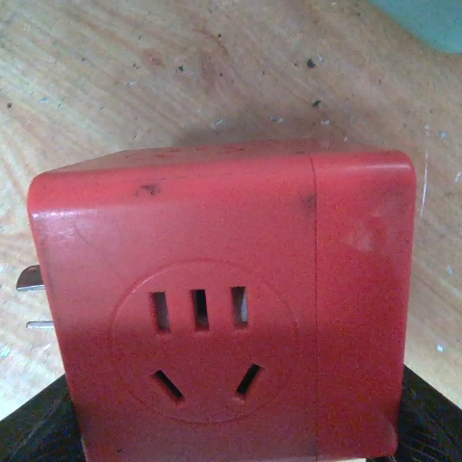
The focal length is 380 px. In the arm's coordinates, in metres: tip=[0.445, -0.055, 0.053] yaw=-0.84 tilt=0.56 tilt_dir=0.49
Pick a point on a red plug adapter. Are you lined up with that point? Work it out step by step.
Red plug adapter: pixel (214, 308)
Where the gripper would land: (242, 367)
Offset right in the image: about -0.009 m
Offset up in the image: about 0.018 m
Image right, in the arm's axes = (cos(yaw), sin(yaw)) = (cos(-0.84), sin(-0.84)) = (0.667, -0.745)
Image up, in the arm's axes = (-sin(yaw), cos(yaw)) = (0.745, 0.667)
Move = offset right * image right + offset up * image up = -0.009 * (0.667, -0.745) + 0.018 * (0.745, 0.667) = (0.007, 0.019) m
Target = tip + move = (0.445, -0.055) + (0.007, 0.019) = (0.452, -0.036) m
Distance to move = sqrt(0.007^2 + 0.019^2) = 0.02025 m
Lined up (within 0.02 m)? 0.02025 >= 0.02, so no
